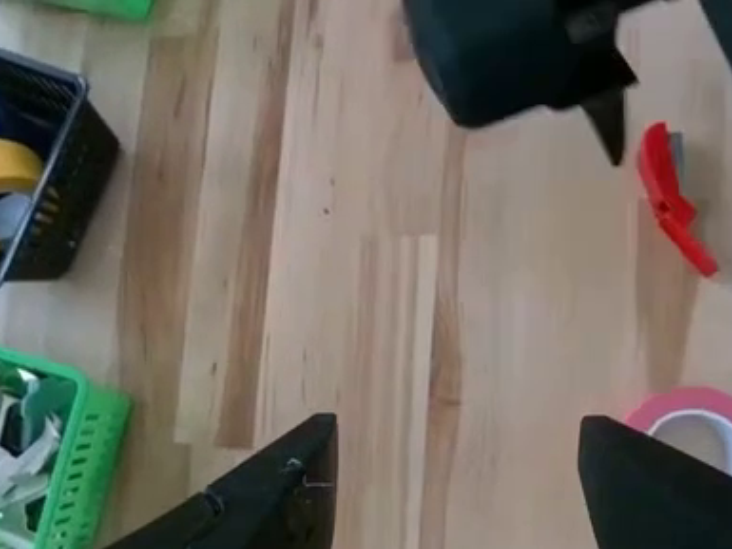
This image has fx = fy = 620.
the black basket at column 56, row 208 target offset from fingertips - 19 centimeters to the left, 1 centimeter up, 22 centimeters forward.
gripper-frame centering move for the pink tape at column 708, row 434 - Aligning the claw with the pink tape at column 708, row 434 in the gripper's own frame takes 13 centimeters to the right and 8 centimeters down.
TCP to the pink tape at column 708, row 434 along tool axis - 15 centimeters.
